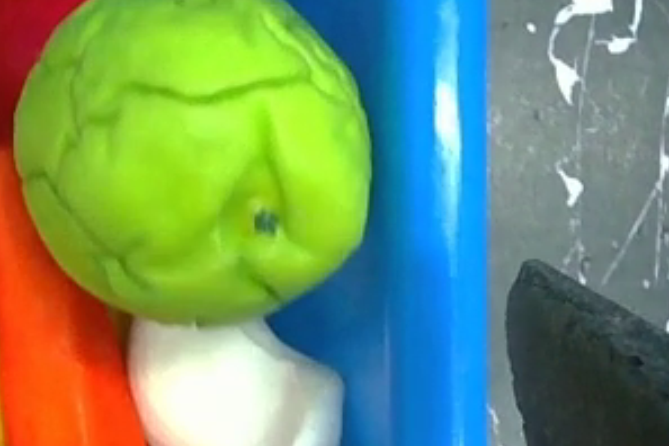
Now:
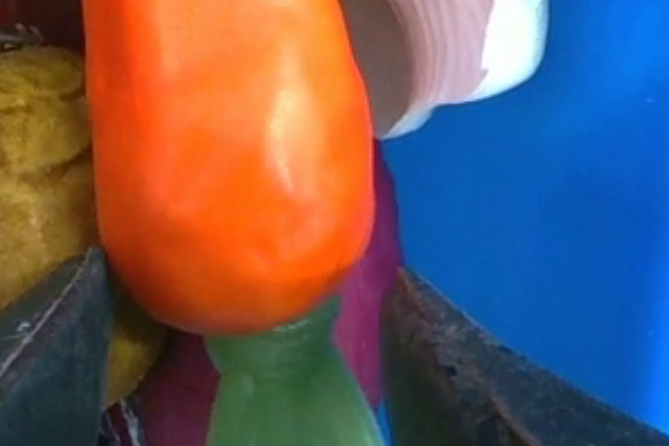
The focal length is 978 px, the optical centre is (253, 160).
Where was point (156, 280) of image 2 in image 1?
out of view
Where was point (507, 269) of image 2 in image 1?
out of view
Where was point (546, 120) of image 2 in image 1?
out of view
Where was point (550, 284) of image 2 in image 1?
out of view
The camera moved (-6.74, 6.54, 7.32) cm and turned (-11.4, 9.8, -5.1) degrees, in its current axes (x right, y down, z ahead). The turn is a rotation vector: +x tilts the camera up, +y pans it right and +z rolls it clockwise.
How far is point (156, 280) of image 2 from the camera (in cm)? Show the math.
Same point in image 1: out of view, so can't triangulate
Depth by eye ≈ 13.5 cm
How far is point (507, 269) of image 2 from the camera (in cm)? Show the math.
Same point in image 1: out of view, so can't triangulate
Depth by eye ≈ 15.3 cm
